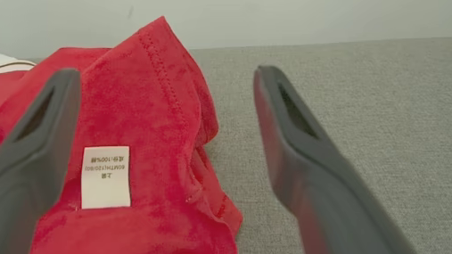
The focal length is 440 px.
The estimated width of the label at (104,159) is 2.6 centimeters.
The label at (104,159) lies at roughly 23.6 centimeters from the camera.
